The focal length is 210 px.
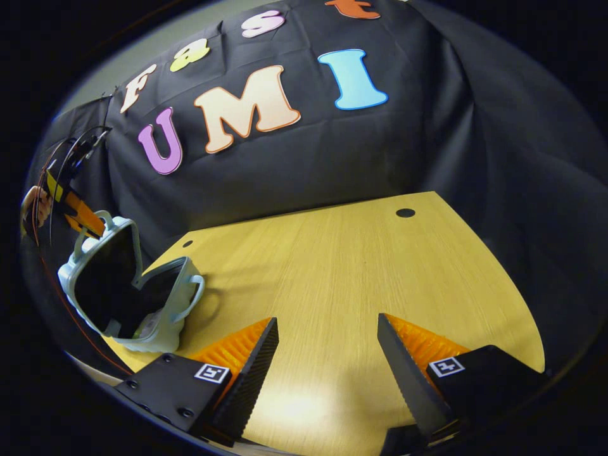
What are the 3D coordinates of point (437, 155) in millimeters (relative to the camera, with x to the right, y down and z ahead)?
(476, -307, 576)

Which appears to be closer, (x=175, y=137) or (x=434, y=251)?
(x=434, y=251)

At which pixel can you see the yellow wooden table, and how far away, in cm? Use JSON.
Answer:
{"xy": [363, 266], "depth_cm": 40.0}

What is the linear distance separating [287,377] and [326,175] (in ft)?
2.129

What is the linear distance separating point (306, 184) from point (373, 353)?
61.6 centimetres

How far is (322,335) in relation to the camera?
0.914 feet

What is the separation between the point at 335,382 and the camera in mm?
195

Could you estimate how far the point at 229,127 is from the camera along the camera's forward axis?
61.5 centimetres

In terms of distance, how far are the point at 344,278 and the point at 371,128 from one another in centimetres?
53.4

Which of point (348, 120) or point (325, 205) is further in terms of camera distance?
point (325, 205)

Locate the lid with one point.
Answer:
(102,266)

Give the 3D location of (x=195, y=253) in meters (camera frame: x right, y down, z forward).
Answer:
(-0.412, 0.105, 0.684)

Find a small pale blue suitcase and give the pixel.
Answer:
(162, 329)

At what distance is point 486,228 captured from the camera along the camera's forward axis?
24.25 inches

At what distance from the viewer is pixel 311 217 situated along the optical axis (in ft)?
2.246

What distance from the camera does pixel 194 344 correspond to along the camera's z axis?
31.1 centimetres

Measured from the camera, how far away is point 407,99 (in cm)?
48.4

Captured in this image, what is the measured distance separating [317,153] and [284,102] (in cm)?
24.2

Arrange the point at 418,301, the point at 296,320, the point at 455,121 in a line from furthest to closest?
the point at 455,121 → the point at 296,320 → the point at 418,301

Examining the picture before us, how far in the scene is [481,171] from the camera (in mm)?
554
